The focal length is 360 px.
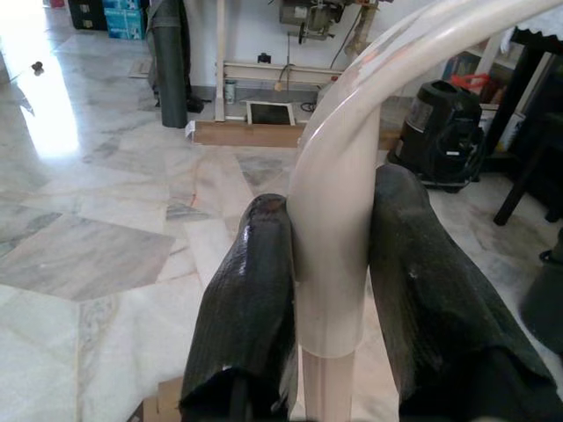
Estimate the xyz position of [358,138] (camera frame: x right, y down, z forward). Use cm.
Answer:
(1.5, -1.3, 7.0)

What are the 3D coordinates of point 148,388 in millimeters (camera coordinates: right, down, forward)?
(-289, 395, 755)

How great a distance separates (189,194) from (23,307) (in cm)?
61.3

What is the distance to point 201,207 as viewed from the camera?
1269mm

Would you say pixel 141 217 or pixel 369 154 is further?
pixel 141 217

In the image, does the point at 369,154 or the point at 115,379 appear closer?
the point at 369,154

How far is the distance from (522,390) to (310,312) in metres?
0.05

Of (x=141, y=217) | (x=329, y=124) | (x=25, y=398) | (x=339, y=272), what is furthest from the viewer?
(x=141, y=217)

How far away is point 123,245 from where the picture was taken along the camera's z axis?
42.30 inches

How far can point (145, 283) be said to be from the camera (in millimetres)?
968

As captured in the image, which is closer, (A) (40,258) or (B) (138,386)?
(B) (138,386)

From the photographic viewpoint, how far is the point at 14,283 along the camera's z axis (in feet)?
3.03

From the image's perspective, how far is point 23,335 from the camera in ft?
2.69

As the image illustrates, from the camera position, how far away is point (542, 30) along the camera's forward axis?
4.174 feet

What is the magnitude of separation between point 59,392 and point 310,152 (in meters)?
0.90

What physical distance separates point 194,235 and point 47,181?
2.036 feet

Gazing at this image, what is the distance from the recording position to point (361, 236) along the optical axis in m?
0.09

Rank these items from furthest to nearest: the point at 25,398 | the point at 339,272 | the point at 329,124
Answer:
the point at 25,398
the point at 339,272
the point at 329,124

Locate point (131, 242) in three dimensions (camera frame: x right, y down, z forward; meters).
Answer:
(-0.468, 0.116, 1.092)

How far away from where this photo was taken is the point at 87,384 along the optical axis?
0.75 metres

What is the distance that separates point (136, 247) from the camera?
107.7 cm

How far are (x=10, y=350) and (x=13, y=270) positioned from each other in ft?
0.83

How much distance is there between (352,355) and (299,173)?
0.236 feet
